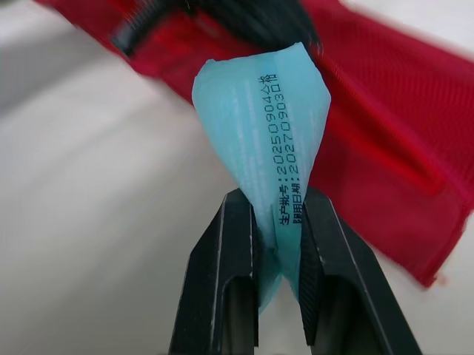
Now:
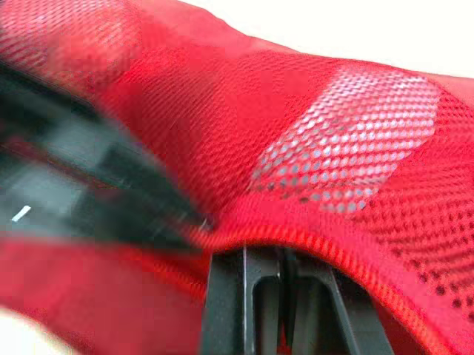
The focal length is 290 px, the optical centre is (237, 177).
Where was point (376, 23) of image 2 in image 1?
out of view
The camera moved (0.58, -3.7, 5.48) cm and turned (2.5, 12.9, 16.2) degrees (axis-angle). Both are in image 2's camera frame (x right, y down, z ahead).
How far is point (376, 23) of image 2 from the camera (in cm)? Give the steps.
Match in image 1: out of view, so can't triangulate
Depth ~ 19.3 cm
